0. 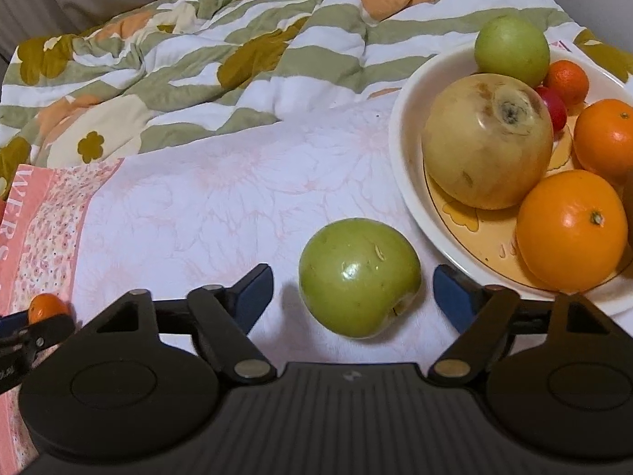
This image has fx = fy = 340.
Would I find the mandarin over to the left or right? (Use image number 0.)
right
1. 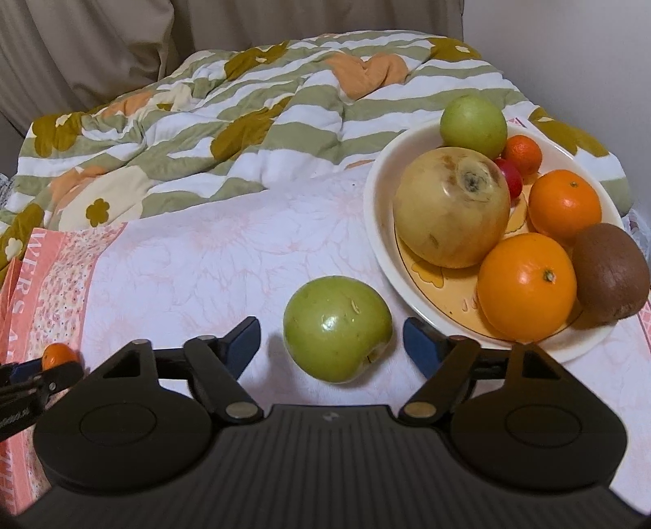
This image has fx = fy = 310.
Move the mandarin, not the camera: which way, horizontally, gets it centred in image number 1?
left
